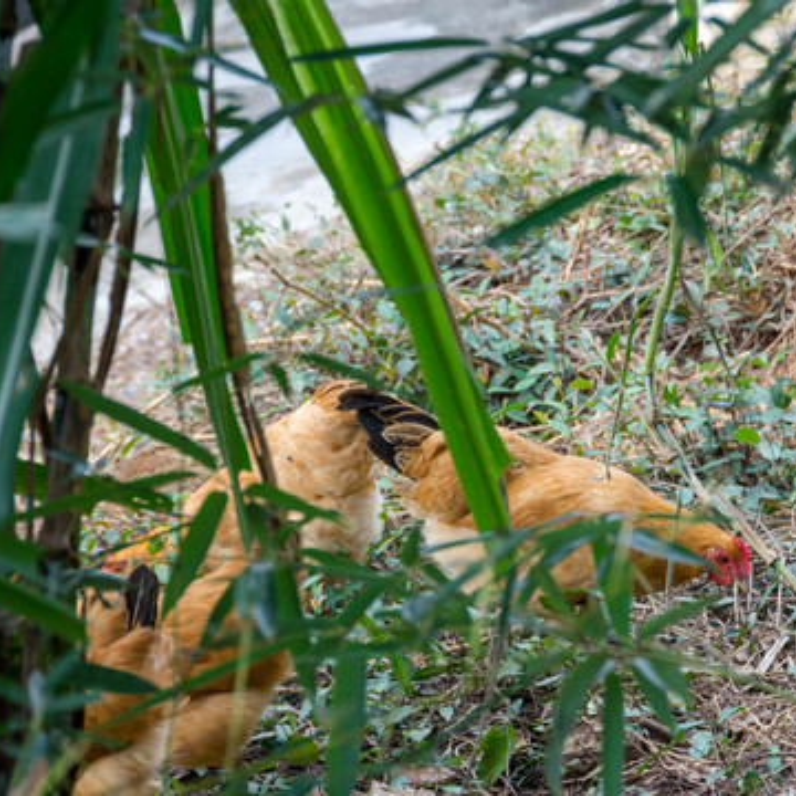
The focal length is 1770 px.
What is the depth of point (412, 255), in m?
1.090
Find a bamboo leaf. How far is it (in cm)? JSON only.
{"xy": [558, 208], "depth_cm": 98.4}
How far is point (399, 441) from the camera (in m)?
2.129
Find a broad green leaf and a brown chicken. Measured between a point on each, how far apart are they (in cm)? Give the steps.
Broad green leaf: pixel (140, 423), depth ≈ 101.7 cm
Brown chicken: pixel (538, 498), depth ≈ 197.7 cm
Offset across the image ≈ 30.1 cm
Depth offset = 197.7 − 101.7 = 96.0 cm
Distance = √(offset across the image² + depth offset²) = √(30.1² + 96.0²) = 100.6 cm
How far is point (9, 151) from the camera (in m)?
0.850
